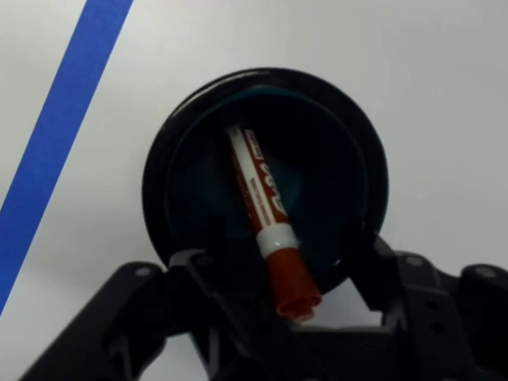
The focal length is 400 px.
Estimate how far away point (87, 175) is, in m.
0.241
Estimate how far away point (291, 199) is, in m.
0.241
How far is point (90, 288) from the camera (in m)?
0.253
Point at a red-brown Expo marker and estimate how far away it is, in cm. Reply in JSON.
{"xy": [293, 288], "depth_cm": 15.6}
